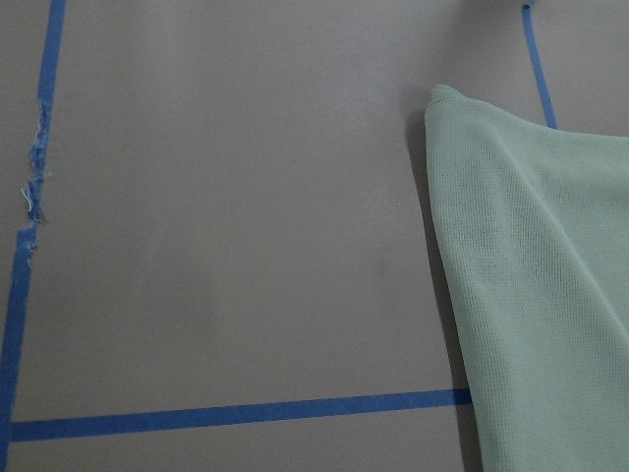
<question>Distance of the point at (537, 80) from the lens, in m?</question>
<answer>It's about 0.409 metres away.</answer>
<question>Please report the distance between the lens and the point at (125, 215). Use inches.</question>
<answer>It's 11.3 inches away.</answer>
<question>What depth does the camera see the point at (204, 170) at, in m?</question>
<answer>Somewhere near 0.309 metres.</answer>
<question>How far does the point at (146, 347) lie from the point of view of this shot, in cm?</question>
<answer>The camera is 26.6 centimetres from the point at (146, 347).</answer>
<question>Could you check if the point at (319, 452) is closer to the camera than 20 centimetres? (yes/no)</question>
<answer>No</answer>
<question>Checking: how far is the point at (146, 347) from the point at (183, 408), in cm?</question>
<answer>About 4.1 centimetres, straight-line.</answer>
